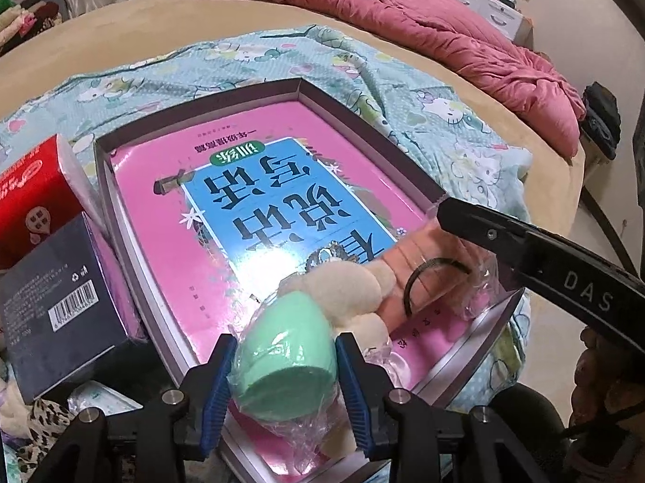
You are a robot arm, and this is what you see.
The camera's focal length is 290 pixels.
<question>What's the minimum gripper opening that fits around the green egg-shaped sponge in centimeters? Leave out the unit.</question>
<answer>3.8</answer>
